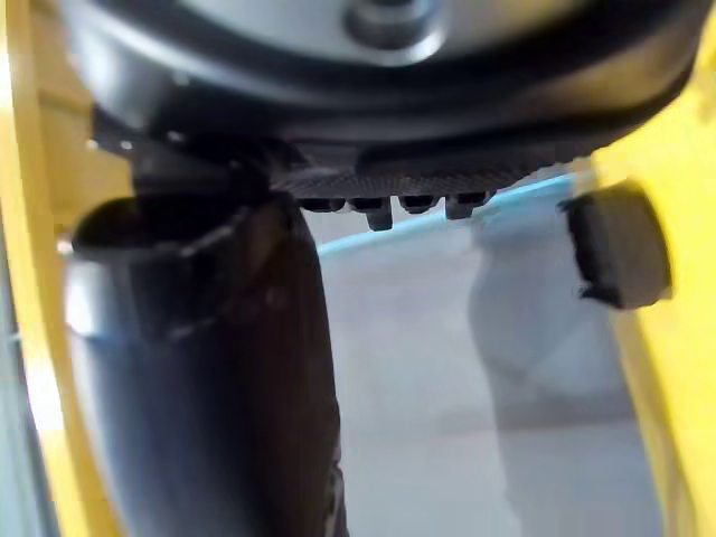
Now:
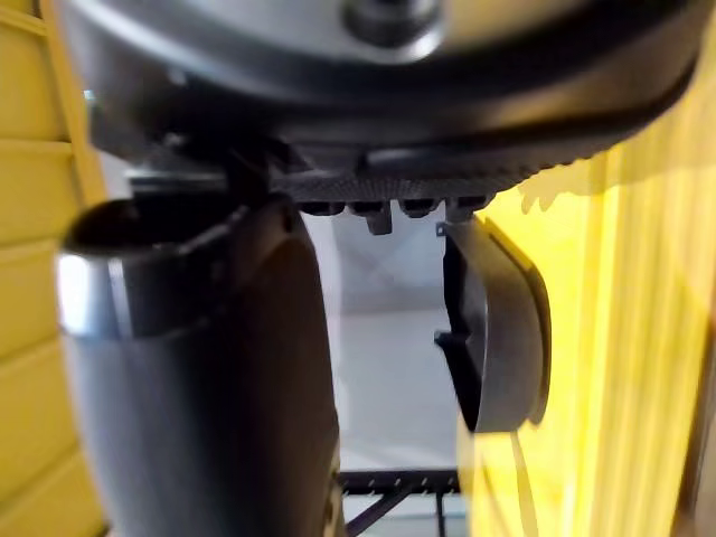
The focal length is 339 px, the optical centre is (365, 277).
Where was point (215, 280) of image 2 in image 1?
on the gripper
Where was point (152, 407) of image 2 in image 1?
on the gripper
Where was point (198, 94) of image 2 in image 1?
on the gripper
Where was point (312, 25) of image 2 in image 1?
moved
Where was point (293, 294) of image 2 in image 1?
on the gripper
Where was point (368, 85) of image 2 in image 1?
on the gripper
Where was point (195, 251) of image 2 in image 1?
on the gripper
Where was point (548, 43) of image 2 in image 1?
on the gripper
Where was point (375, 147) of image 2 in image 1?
on the gripper
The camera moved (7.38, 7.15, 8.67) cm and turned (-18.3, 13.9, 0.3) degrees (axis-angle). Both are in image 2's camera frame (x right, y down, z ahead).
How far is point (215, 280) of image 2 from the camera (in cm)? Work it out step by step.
In image 1: it moves with the camera, so can't triangulate
Depth by eye ≈ 4.1 cm
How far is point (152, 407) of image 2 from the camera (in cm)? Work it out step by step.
In image 1: it moves with the camera, so can't triangulate
Depth by eye ≈ 4.1 cm
